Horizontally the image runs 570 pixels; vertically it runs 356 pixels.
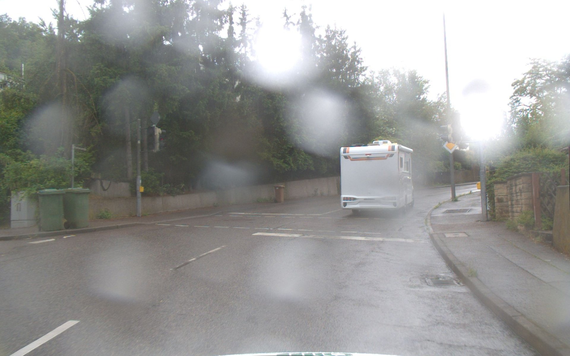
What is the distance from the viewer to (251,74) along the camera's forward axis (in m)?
28.3

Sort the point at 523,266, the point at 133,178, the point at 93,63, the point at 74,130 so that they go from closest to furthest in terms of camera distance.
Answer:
the point at 523,266
the point at 74,130
the point at 133,178
the point at 93,63

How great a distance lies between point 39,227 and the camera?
14470 mm

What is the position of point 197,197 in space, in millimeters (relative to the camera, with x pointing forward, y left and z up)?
(22393, 4284, -1006)

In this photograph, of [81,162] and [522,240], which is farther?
[81,162]

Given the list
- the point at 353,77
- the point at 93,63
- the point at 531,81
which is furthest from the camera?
the point at 531,81

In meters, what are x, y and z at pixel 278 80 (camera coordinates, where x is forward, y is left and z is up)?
(30.60, 0.68, 5.76)

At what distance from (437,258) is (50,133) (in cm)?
1313

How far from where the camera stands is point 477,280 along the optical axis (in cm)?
690

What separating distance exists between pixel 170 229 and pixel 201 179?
31.0ft

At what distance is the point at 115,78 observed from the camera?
1788 cm

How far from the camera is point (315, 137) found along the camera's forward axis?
32111 mm

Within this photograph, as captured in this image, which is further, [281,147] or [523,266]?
[281,147]

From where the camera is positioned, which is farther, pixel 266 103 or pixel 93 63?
pixel 266 103

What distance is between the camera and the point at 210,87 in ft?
70.8

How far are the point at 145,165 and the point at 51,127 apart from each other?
4.60m

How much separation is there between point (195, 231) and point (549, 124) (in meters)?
12.5

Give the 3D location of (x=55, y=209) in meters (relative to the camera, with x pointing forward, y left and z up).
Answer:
(12.69, 6.21, -0.87)

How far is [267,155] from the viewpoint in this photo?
2630 centimetres

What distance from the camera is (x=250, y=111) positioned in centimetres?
2892

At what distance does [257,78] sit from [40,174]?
15.7m

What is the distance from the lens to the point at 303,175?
110 ft

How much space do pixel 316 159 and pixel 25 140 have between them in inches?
727
